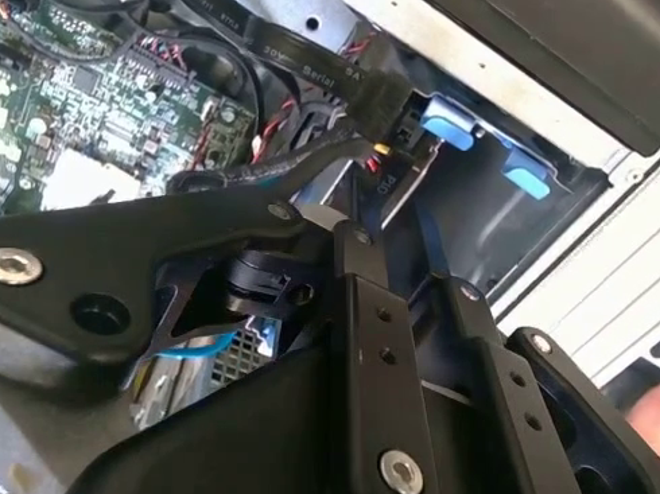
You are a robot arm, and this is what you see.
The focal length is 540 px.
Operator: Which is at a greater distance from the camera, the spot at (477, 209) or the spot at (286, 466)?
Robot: Farther: the spot at (477, 209)
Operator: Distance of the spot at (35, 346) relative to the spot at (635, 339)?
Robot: Roughly 18.9 inches in a straight line.
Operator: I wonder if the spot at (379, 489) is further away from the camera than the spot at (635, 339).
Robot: No.
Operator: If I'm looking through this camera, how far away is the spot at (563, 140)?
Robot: That's 5.8 inches.
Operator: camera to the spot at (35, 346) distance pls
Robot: Roughly 2.5 inches from the viewpoint.
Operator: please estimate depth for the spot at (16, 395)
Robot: It's 2.6 inches away.
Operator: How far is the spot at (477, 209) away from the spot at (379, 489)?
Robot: 7.1 inches
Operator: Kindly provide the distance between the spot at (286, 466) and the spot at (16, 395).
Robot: Approximately 1.3 inches.
